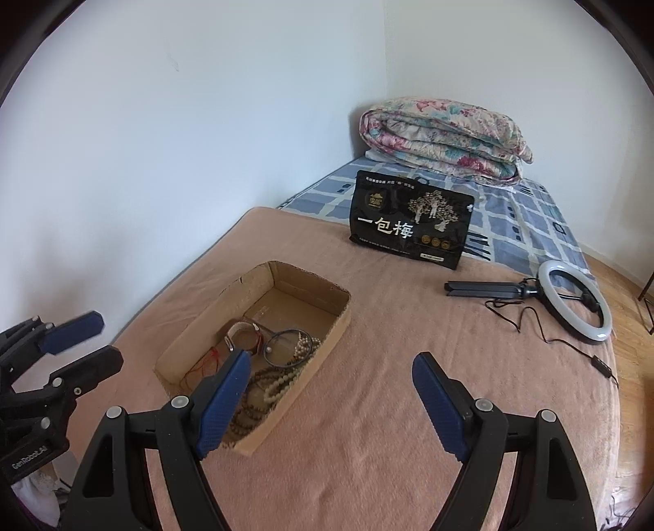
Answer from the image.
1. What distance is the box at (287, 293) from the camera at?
It's about 17.0 inches away.
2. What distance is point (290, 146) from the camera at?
It's about 27.0 inches away.
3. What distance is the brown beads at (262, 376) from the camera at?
It's about 12.4 inches away.
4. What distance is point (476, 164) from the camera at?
It's about 32.0 inches away.
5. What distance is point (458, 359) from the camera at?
It's about 12.7 inches away.
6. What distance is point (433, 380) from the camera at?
It's about 3.5 inches away.
